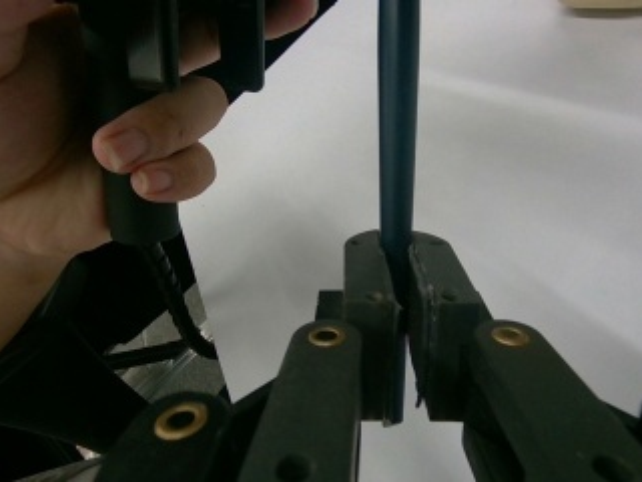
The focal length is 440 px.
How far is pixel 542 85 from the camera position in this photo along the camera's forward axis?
200 mm

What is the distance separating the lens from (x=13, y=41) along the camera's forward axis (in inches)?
4.86

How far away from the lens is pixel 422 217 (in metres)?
0.199

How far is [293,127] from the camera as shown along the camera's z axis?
350 mm

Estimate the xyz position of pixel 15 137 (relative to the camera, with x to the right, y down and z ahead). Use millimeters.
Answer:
(-95, -32, 143)

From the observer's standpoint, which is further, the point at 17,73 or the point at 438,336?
the point at 17,73

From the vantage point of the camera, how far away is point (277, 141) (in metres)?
0.354

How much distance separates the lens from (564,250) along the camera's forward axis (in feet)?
0.477

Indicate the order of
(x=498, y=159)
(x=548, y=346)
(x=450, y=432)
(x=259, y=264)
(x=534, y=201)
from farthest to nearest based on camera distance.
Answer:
(x=259, y=264) → (x=498, y=159) → (x=534, y=201) → (x=450, y=432) → (x=548, y=346)

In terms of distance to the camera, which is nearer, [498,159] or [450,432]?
[450,432]

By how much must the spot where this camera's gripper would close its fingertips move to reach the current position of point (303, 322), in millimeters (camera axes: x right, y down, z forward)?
(-26, 32, 98)

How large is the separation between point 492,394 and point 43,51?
158 mm

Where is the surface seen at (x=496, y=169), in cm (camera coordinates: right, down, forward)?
(7.8, -3.2, 18.8)

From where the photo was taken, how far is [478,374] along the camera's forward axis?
0.065 meters

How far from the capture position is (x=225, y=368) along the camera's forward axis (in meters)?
0.226

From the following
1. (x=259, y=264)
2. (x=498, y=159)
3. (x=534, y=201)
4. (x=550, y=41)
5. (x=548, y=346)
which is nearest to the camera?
(x=548, y=346)

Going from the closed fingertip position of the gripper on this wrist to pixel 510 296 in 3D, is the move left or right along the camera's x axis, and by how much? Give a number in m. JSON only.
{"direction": "right", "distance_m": 0.049}

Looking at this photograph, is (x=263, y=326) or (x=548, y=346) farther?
(x=263, y=326)

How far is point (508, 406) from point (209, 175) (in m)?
0.126

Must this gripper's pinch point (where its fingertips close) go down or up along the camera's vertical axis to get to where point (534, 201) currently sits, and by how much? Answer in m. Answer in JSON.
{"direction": "up", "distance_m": 0.022}

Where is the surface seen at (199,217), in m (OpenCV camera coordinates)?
(-0.097, -0.019, 0.360)

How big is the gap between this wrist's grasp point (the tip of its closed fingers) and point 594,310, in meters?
0.070

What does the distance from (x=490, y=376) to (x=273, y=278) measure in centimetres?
19.2

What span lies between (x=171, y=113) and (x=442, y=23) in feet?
0.777

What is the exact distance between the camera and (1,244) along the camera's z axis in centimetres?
16.6

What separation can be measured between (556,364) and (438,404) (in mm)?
23
